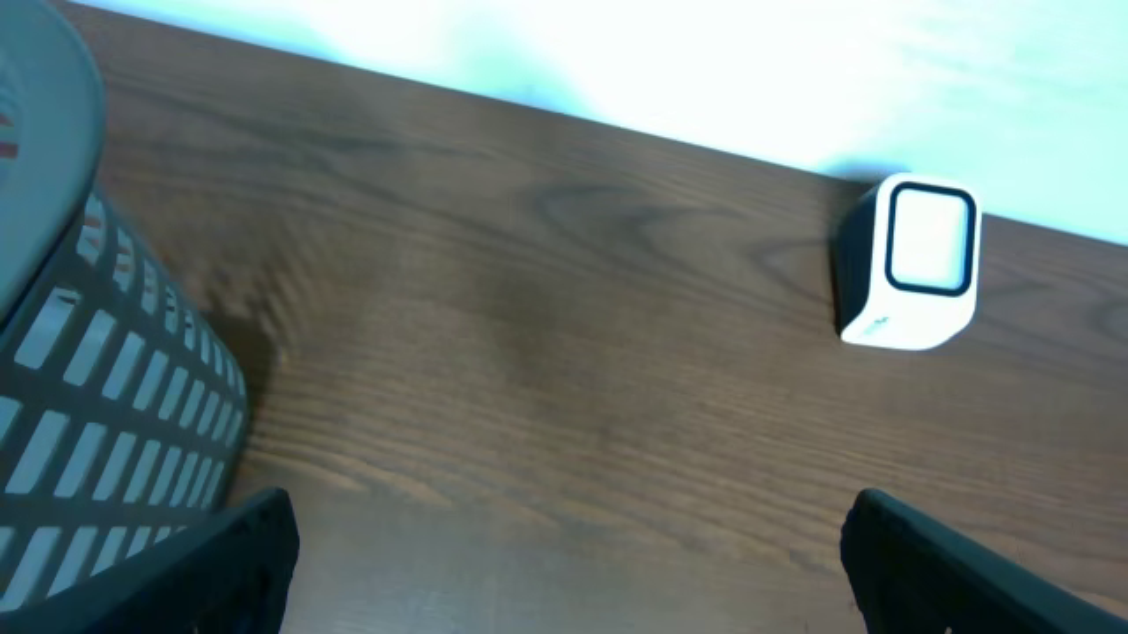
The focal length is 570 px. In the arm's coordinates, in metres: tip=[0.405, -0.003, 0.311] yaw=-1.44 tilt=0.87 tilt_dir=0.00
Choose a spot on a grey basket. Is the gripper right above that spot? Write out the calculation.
Grey basket: pixel (124, 386)
Where the gripper would land: (492, 549)
Offset right in the picture ≈ -0.156 m
Offset up in the picture ≈ 0.056 m
Picture right, in the arm's axes = (cos(yaw), sin(yaw)) = (cos(-1.44), sin(-1.44)) = (0.130, -0.991)
Picture up, in the arm's axes = (-sin(yaw), cos(yaw)) = (0.991, 0.130)
Move = offset right × picture right + offset up × picture up = -0.156 × (0.130, -0.991) + 0.056 × (0.991, 0.130) = (0.035, 0.162) m
New position = tip + move = (0.405, -0.003) + (0.035, 0.162) = (0.440, 0.159) m
Length of the move = √(0.035² + 0.162²) = 0.166 m
Lined up (within 0.02 m)? 0.166 ≥ 0.02, so no
